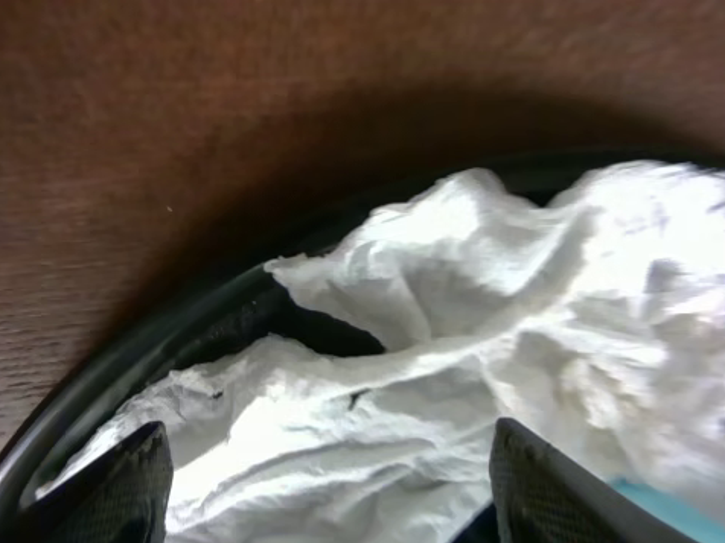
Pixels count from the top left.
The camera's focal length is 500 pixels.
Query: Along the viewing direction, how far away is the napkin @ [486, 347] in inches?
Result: 4.9 inches.
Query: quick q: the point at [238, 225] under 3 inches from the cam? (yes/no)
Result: No.
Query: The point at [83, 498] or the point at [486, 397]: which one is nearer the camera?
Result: The point at [83, 498].
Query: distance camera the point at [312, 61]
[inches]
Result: 4.8 inches.
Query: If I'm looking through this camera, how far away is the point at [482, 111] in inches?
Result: 5.2 inches.
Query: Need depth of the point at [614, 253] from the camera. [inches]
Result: 4.8 inches.
